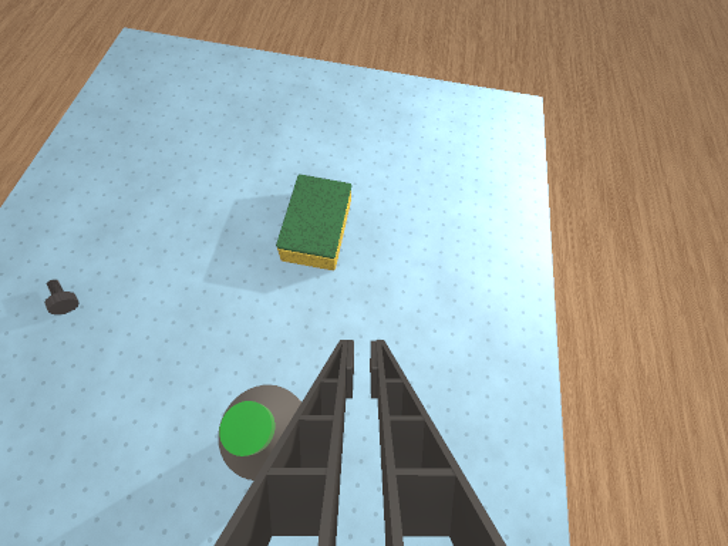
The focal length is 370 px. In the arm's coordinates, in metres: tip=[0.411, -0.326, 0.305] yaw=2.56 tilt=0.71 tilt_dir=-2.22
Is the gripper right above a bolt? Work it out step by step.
Bolt: pixel (60, 299)
Where the gripper would land if it went straight down: (346, 410)
Error right in the picture ≈ -0.318 m
Error up in the picture ≈ 0.109 m
Picture right, in the arm's axes = (cos(yaw), sin(yaw)) = (cos(2.56), sin(2.56)) = (-0.836, 0.549)
Picture up, in the arm's axes = (-sin(yaw), cos(yaw)) = (-0.549, -0.836)
Move = error right × picture right + error up × picture up = -0.318 × (-0.836, 0.549) + 0.109 × (-0.549, -0.836) = (0.206, -0.266) m
Target = tip + move = (0.411, -0.326) + (0.206, -0.266) = (0.617, -0.592) m
Length of the move = √(0.206² + (-0.266)²) = 0.336 m
Lined up (within 0.02 m)? 0.336 ≥ 0.02, so no
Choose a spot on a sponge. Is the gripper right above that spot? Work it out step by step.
Sponge: pixel (314, 222)
Where the gripper would land if it went straight down: (346, 410)
Error right in the picture ≈ -0.046 m
Error up in the picture ≈ 0.212 m
Picture right, in the arm's axes = (cos(yaw), sin(yaw)) = (cos(2.56), sin(2.56)) = (-0.836, 0.549)
Picture up, in the arm's axes = (-sin(yaw), cos(yaw)) = (-0.549, -0.836)
Move = error right × picture right + error up × picture up = -0.046 × (-0.836, 0.549) + 0.212 × (-0.549, -0.836) = (-0.078, -0.202) m
Target = tip + move = (0.411, -0.326) + (-0.078, -0.202) = (0.333, -0.528) m
Length of the move = √((-0.078)² + (-0.202)²) = 0.217 m
Lined up (within 0.02 m)? 0.217 ≥ 0.02, so no
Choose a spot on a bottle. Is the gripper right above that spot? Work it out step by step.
Bottle: pixel (255, 427)
Where the gripper would land if it went straight down: (346, 410)
Error right in the picture ≈ -0.058 m
Error up in the picture ≈ -0.023 m
Picture right, in the arm's axes = (cos(yaw), sin(yaw)) = (cos(2.56), sin(2.56)) = (-0.836, 0.549)
Picture up, in the arm's axes = (-sin(yaw), cos(yaw)) = (-0.549, -0.836)
Move = error right × picture right + error up × picture up = -0.058 × (-0.836, 0.549) + (-0.023) × (-0.549, -0.836) = (0.061, -0.013) m
Target = tip + move = (0.411, -0.326) + (0.061, -0.013) = (0.472, -0.339) m
Length of the move = √(0.061² + (-0.013)²) = 0.062 m
Lined up (within 0.02 m)? 0.062 ≥ 0.02, so no
